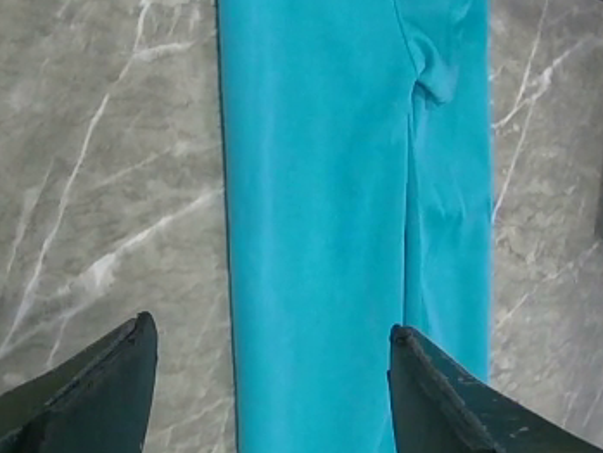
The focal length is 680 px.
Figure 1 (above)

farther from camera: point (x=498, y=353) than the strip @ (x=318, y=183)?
yes
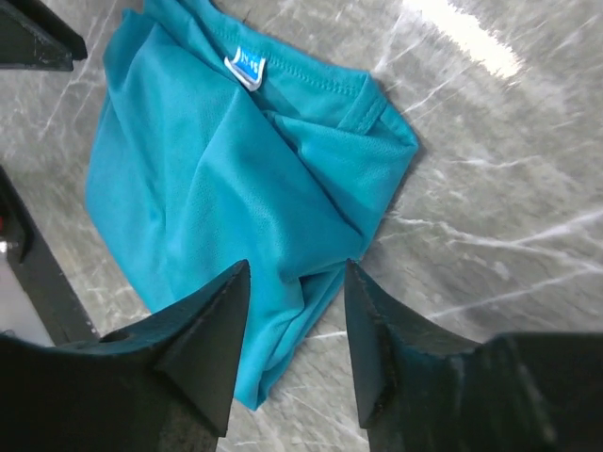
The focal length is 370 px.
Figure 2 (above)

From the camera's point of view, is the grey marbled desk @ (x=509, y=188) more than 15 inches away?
no
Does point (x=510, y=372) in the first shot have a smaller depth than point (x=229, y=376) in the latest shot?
no
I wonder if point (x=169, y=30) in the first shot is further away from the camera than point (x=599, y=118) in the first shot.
no
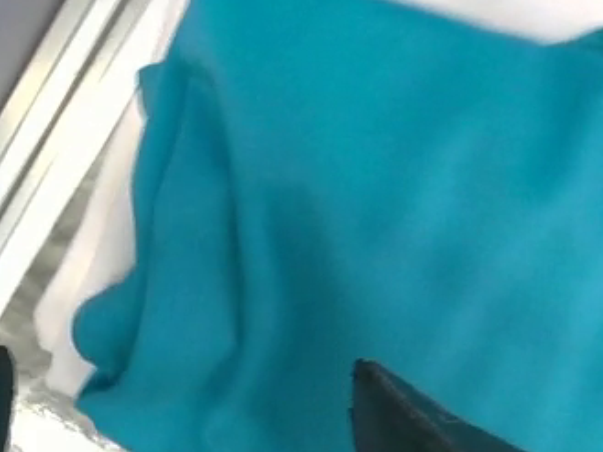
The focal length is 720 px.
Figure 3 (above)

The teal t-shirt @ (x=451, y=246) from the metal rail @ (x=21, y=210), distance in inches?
6.3
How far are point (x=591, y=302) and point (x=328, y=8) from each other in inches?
5.0
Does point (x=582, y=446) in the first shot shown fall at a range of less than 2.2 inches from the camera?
no
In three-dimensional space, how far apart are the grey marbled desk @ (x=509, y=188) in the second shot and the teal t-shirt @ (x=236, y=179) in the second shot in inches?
4.9
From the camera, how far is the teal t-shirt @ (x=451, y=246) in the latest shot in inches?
9.3
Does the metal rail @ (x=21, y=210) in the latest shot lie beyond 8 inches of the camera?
yes
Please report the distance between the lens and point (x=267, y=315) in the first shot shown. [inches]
13.5
